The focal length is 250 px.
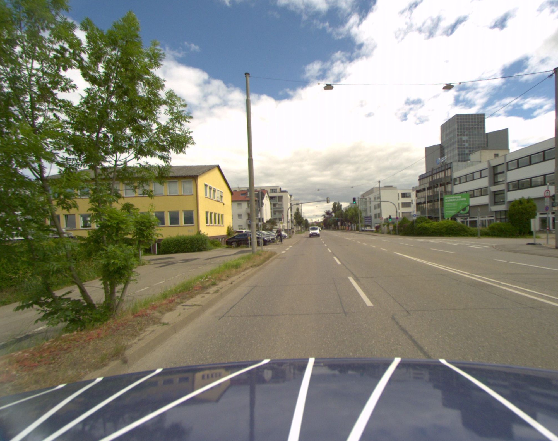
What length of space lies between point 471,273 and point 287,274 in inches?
252

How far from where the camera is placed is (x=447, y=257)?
11805 mm

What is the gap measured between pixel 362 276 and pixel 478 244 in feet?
54.5

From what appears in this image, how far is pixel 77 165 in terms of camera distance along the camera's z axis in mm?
4002

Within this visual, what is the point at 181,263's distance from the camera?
683 inches

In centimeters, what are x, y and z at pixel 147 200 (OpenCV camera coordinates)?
(-255, -37, 545)

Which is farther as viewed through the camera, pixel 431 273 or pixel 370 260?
pixel 370 260

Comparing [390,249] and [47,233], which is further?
[390,249]

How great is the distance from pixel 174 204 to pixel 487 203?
177 ft

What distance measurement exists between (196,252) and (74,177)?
21.6 m

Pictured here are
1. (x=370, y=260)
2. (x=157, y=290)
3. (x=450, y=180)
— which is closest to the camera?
(x=157, y=290)

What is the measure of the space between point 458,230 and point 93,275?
113 ft

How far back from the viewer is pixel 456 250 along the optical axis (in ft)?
49.3

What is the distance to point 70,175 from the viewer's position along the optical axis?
14.5 feet

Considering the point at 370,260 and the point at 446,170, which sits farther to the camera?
the point at 446,170

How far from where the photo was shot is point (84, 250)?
14.3ft

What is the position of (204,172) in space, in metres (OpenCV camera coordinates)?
(-8.35, -5.51, 31.09)

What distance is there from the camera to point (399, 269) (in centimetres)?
889

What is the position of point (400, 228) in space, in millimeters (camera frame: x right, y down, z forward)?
(19201, 1236, 37819)

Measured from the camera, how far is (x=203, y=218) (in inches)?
1198

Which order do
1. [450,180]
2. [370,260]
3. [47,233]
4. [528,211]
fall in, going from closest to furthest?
[47,233] → [370,260] → [528,211] → [450,180]

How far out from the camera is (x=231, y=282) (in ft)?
26.0

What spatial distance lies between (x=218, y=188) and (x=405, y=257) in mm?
29064
